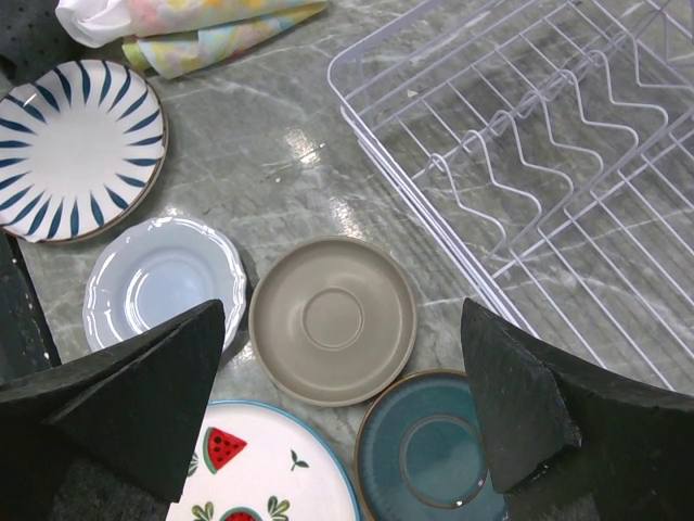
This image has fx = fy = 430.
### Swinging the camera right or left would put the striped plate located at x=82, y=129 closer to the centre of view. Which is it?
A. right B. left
B.

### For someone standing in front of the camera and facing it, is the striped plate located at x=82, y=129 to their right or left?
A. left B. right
B.

